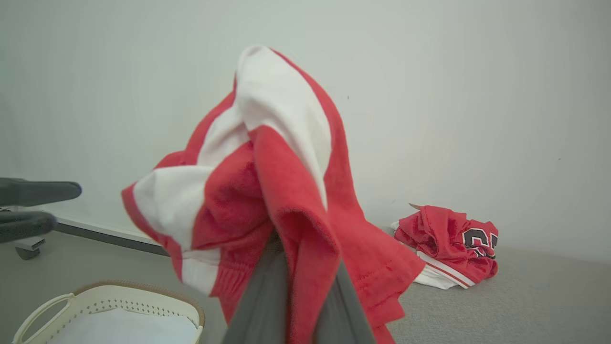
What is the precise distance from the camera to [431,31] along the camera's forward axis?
18.99 inches

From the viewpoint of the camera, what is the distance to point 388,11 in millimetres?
479

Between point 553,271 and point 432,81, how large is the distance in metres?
0.45

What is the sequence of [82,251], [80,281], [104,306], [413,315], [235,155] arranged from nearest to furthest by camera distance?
[235,155] → [413,315] → [104,306] → [80,281] → [82,251]

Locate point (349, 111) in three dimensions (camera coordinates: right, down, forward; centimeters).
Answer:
(11.1, -19.4, 56.5)

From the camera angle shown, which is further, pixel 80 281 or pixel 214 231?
pixel 80 281

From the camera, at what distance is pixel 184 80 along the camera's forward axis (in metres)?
0.58

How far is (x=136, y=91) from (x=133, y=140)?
0.14m

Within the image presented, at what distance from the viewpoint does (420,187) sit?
0.62m

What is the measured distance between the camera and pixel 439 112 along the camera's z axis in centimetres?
54.1

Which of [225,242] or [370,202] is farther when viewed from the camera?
[370,202]

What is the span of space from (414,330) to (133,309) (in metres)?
0.59

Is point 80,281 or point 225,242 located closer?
point 225,242

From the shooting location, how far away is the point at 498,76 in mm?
497

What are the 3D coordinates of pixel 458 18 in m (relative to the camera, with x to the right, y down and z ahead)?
(0.326, -0.363, 0.467)

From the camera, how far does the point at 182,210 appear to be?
0.08 m

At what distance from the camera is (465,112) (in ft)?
1.75

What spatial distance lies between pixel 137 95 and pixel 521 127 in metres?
0.97

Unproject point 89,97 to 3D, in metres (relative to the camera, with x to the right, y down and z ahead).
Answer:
(-0.596, -0.259, 0.618)

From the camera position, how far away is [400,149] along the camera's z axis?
58.5 cm

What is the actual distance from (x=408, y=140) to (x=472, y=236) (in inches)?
11.31

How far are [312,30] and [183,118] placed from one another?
393mm

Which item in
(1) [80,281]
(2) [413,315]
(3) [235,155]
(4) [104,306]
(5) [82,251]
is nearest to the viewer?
(3) [235,155]
